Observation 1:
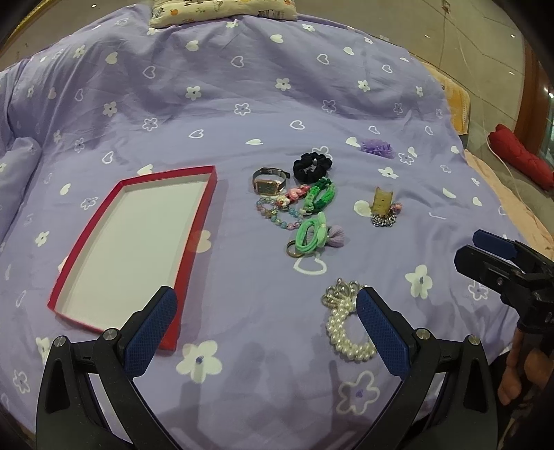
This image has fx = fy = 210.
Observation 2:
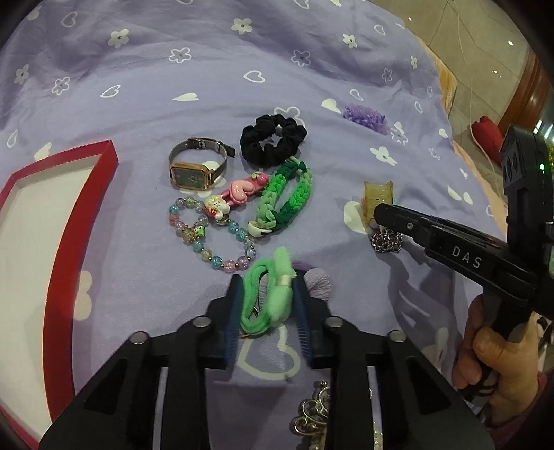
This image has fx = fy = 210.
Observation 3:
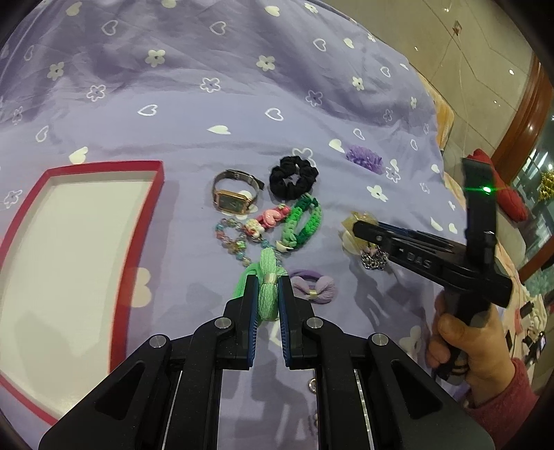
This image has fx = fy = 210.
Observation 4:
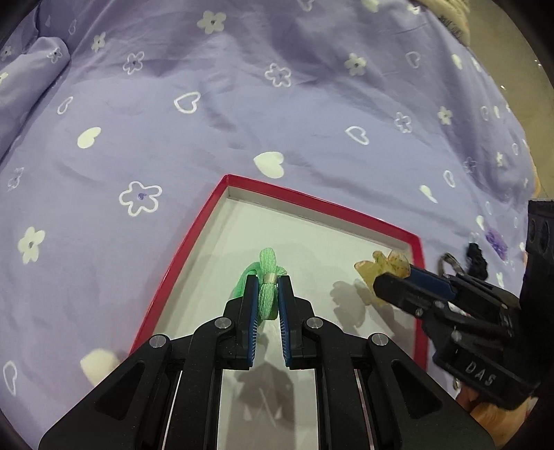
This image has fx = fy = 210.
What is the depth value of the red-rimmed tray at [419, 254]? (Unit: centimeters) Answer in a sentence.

The depth is 17.8 cm.

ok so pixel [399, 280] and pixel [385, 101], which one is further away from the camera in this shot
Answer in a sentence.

Pixel [385, 101] sits farther back.

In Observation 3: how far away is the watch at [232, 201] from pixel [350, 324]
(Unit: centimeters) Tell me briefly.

Around 17.7 cm.

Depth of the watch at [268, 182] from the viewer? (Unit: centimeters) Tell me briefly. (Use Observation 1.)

Somewhere near 32.4 cm.

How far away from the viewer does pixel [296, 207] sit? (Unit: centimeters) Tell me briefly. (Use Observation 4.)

20.5 cm or so.

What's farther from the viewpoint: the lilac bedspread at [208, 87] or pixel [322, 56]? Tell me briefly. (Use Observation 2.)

Pixel [322, 56], I'd say.

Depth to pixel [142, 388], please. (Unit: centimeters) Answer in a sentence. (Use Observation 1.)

Its depth is about 12.4 cm.

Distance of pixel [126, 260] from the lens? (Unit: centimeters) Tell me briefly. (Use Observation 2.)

Maybe 12.8 cm.

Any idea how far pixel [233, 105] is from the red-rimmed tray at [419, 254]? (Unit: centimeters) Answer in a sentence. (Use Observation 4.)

They're about 28.0 cm apart.

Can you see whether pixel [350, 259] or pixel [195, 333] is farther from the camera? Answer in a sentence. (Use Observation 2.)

I'd go with pixel [350, 259].

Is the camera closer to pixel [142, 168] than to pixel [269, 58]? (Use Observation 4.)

Yes

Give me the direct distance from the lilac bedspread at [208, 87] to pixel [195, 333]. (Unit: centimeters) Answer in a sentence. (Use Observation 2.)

They're about 32.0 cm apart.

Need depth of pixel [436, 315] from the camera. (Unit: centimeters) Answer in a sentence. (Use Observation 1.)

Its depth is about 16.7 cm.

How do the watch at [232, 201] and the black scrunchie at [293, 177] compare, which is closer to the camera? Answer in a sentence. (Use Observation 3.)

The watch is in front.

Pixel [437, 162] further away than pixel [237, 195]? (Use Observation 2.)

Yes

